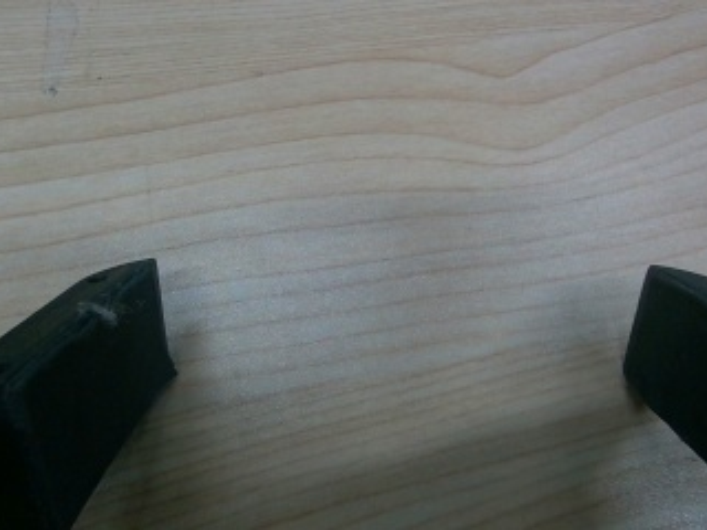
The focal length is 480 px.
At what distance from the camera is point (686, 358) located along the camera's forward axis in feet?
0.233

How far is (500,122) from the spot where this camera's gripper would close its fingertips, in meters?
0.055

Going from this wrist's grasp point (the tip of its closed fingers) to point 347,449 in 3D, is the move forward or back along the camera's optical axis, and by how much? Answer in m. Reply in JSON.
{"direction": "back", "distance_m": 0.022}

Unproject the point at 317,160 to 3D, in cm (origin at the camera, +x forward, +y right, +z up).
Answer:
(11.9, -0.9, 2.6)

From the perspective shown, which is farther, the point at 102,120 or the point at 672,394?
the point at 102,120

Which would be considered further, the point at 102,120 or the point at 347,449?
the point at 102,120

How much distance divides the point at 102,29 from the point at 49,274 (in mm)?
76

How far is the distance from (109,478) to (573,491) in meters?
0.087

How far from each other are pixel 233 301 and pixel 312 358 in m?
0.022

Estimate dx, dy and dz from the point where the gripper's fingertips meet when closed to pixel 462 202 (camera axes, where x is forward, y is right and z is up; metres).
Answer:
(0.001, 0.017, 0.023)

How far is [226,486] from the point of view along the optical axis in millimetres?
89

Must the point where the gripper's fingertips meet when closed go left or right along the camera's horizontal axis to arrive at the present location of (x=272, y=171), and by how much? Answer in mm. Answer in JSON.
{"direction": "left", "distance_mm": 29}

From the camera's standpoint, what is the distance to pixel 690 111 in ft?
0.417

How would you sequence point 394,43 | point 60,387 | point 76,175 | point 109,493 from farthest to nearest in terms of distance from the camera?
point 394,43 > point 76,175 > point 109,493 > point 60,387

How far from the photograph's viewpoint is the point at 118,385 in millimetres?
73

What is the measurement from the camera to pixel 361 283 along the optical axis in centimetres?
10.6

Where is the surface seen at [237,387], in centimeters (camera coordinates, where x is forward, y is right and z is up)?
(9.6, -2.3, -2.5)

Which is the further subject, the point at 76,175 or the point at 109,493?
the point at 76,175

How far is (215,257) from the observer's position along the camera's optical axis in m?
0.108

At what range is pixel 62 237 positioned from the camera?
10.9 cm

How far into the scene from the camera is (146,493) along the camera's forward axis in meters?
0.088

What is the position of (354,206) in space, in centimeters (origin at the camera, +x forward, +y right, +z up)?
(11.4, 0.0, 1.4)

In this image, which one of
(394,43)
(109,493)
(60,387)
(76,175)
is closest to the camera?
(60,387)

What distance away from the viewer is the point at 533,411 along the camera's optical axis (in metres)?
0.095

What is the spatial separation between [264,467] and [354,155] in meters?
0.074

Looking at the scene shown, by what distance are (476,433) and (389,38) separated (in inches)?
4.25

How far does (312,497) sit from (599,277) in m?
0.077
